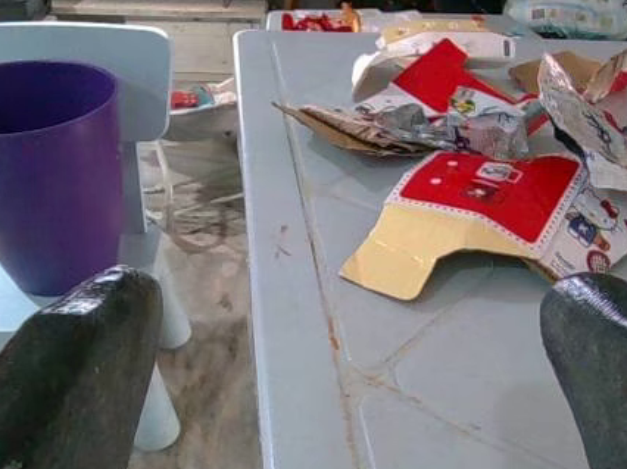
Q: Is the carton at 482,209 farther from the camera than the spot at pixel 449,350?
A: Yes
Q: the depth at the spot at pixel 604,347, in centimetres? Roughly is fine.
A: Estimated at 8 centimetres.
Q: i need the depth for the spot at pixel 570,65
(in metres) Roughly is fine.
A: About 0.50 metres from the camera.
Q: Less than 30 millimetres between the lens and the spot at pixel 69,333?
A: No
